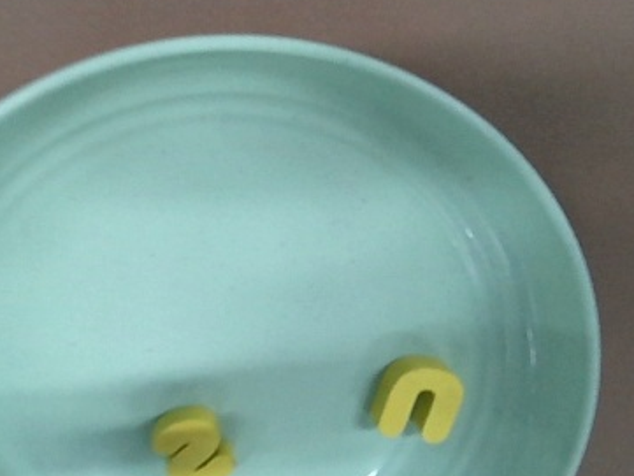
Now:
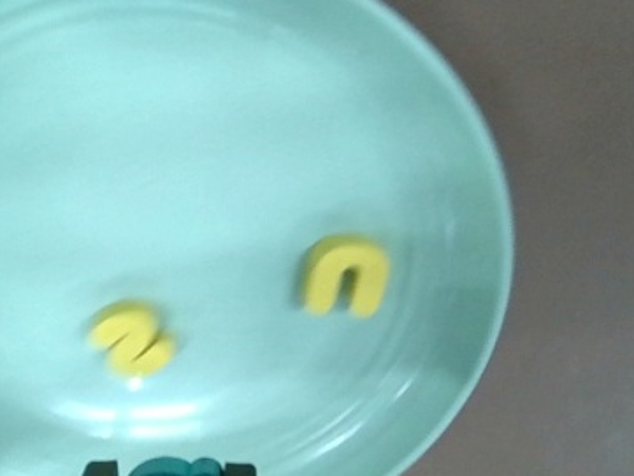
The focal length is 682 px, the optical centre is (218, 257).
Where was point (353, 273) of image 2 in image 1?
[428, 396]
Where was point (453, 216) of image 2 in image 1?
[537, 346]
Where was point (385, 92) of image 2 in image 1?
[482, 217]
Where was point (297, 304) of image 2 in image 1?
[367, 424]
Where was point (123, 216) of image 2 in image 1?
[204, 318]
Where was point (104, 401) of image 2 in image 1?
out of view
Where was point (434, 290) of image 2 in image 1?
[509, 421]
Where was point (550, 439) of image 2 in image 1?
out of view
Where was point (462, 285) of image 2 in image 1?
[541, 418]
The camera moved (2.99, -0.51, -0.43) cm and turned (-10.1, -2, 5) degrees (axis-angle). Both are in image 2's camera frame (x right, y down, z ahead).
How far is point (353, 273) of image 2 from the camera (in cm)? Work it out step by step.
Match in image 1: (428, 396)
Lens distortion: small
With the camera's turn undone = (428, 396) rotated by (10.1, 2, -5) degrees = (456, 255)
Shift in x = 456 - 353 = 103 px
Pixels from centre = 456 - 218 = 238 px
Depth = (focal length * move right - pixels from centre * move ahead) / shift = (682 * 2.99 - 238 * (-0.43)) / 103 = (2039.18 - (-102.34)) / 103 = 2141.52 / 103 = 20.8 cm
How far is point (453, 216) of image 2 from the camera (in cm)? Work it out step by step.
Match in image 1: (537, 346)
Lens distortion: small
With the camera's turn undone = (537, 346) rotated by (10.1, 2, -5) degrees = (567, 196)
Shift in x = 567 - 453 = 114 px
Pixels from centre = 567 - 218 = 349 px
Depth = (focal length * move right - pixels from centre * move ahead) / shift = (682 * 2.99 - 349 * (-0.43)) / 114 = (2039.18 - (-150.07)) / 114 = 2189.25 / 114 = 19.2 cm
